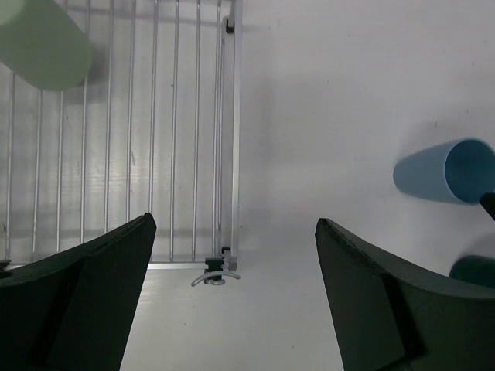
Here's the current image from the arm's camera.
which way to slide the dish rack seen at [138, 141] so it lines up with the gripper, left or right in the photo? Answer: Right.
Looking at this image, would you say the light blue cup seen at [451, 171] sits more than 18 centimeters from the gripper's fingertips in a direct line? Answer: Yes.
